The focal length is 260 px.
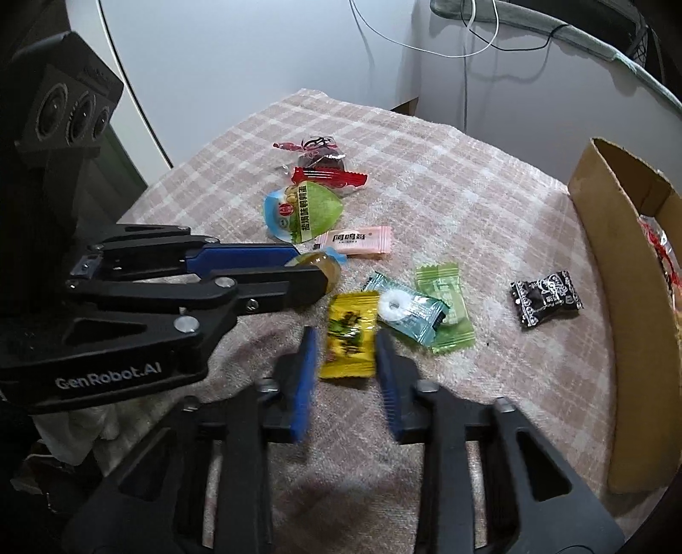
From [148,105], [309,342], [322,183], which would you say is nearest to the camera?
[309,342]

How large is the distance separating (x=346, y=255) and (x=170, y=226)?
0.11m

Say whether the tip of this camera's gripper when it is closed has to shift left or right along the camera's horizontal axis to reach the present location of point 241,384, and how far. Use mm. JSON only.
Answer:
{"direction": "left", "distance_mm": 52}

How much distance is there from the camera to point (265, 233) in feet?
0.57

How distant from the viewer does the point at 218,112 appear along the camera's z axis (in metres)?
0.27

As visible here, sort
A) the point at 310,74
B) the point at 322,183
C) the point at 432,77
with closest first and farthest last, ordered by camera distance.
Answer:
the point at 322,183, the point at 310,74, the point at 432,77

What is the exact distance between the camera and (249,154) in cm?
23.8

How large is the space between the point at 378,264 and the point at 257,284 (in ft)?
0.24

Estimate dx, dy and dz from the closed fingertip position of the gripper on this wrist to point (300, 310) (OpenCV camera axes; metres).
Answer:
(-0.023, -0.015, 0.008)

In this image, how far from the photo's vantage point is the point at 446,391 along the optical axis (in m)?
0.07

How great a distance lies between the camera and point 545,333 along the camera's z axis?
11.1cm

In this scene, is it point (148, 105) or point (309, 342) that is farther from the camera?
point (148, 105)

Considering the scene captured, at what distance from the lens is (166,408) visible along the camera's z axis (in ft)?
0.35

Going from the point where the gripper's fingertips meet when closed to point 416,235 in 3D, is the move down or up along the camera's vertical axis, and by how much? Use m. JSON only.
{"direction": "up", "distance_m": 0.057}

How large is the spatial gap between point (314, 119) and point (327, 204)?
16.2cm

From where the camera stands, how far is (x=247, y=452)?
0.05 meters

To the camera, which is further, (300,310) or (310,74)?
(310,74)

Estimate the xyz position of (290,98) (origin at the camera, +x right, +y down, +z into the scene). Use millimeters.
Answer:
(-72, -239, 307)

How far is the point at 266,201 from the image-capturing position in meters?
0.16

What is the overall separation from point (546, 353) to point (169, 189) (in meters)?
0.35

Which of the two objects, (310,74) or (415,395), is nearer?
(415,395)

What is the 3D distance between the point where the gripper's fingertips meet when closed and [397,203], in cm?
9.9

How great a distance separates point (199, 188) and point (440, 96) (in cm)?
61.8

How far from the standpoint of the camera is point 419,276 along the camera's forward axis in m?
0.14

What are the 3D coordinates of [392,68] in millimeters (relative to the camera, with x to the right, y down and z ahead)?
(111, -444, 449)

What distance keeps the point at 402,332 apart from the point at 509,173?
17.4 cm

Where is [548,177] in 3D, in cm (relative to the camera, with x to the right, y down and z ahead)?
(19.6, -8.8, 18.1)
